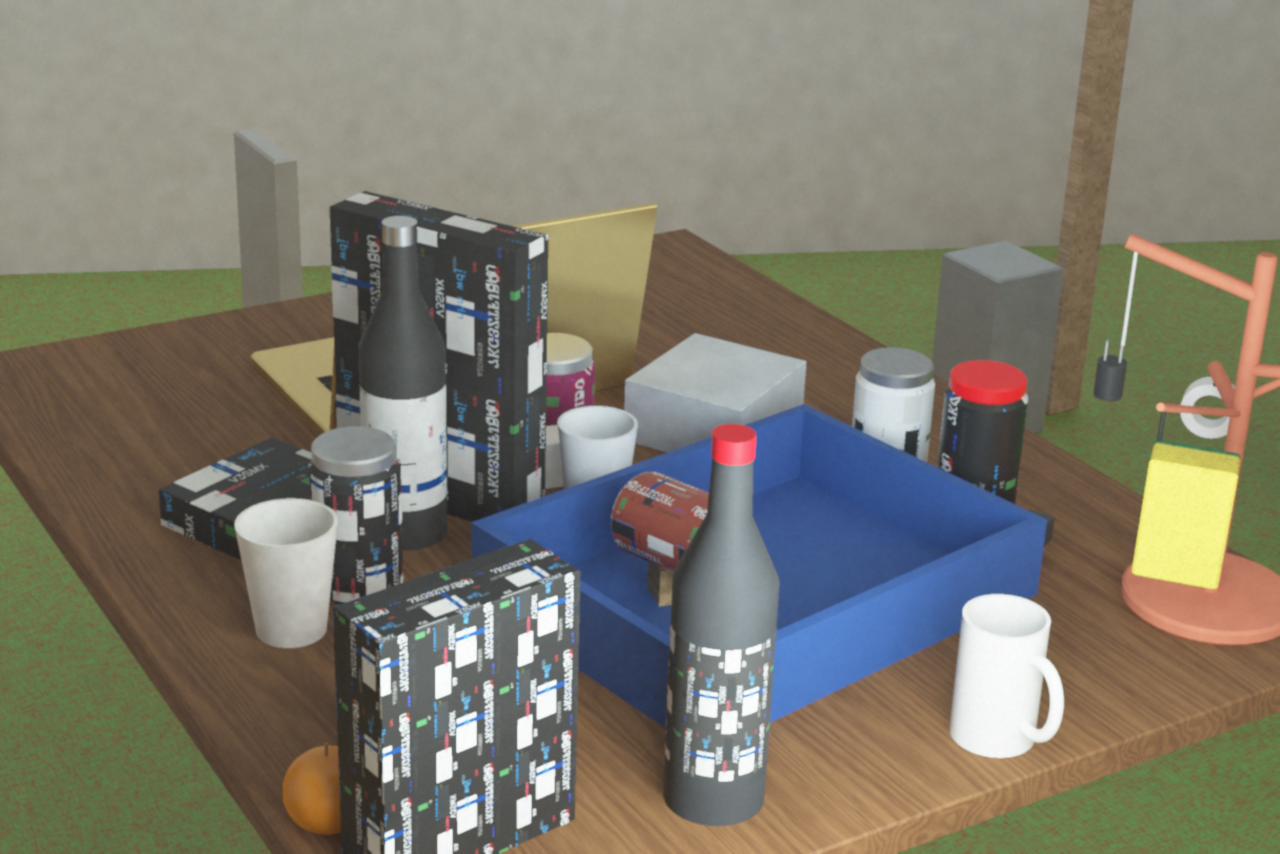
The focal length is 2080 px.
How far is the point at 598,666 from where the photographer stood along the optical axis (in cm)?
168.2

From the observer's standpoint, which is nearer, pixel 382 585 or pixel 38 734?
pixel 382 585

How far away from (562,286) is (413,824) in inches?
31.44

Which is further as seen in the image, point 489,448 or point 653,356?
point 653,356

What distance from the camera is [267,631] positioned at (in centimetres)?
171.9

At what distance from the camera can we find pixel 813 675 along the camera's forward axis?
1.661 meters

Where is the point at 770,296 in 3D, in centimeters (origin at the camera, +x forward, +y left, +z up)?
(246.4, -15.5, 15.5)

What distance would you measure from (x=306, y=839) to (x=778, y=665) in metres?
0.389

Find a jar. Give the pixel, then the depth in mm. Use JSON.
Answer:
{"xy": [895, 399], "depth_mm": 1963}

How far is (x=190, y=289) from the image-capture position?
4286 millimetres

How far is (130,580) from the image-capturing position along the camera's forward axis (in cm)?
181.5

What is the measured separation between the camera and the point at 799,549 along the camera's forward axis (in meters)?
1.897

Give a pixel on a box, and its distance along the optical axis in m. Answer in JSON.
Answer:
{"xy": [479, 334], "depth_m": 1.844}

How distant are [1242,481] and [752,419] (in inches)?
73.08

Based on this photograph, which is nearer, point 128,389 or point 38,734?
point 128,389

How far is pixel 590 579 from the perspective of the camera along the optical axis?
183.6cm

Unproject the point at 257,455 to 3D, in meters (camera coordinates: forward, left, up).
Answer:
(1.957, 0.360, -0.027)

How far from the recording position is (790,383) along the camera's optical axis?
2102mm

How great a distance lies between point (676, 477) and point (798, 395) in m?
0.266
